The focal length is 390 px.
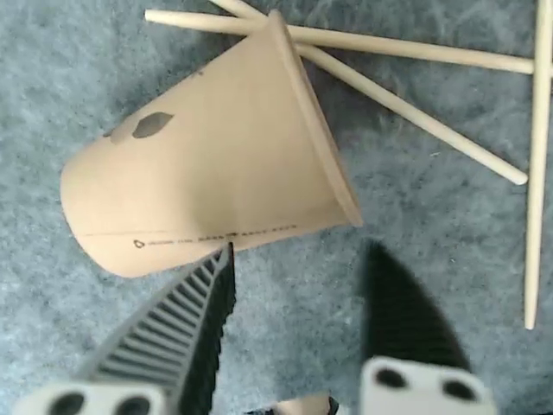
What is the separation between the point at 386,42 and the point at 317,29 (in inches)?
1.05

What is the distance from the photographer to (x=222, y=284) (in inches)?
4.47

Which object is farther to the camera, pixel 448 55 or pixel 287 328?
pixel 287 328

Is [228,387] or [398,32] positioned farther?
[228,387]

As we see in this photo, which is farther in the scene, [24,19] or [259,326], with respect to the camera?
[259,326]

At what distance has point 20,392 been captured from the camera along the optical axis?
0.732 feet

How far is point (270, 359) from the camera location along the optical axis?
21.0 cm

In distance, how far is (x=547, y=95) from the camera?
0.154 m

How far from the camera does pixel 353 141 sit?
0.165m

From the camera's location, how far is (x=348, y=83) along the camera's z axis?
15.5cm

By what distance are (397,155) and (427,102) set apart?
24 mm

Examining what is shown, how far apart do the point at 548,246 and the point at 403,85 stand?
0.106 metres

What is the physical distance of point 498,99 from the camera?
15.9 cm

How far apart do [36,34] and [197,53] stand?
0.063 m

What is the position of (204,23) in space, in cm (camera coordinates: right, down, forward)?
(-2.7, -7.0, 14.7)

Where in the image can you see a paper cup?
[208,165]

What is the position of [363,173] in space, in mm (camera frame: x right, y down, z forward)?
(38, -16, 170)

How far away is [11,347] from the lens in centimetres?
21.1
